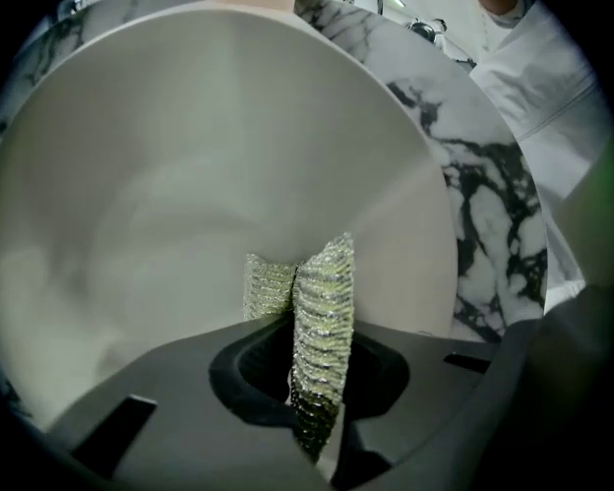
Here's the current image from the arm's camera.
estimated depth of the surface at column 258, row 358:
2.5 in
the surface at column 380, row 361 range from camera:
1.9 in
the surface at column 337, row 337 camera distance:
2.7 in
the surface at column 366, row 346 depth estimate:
2.3 in
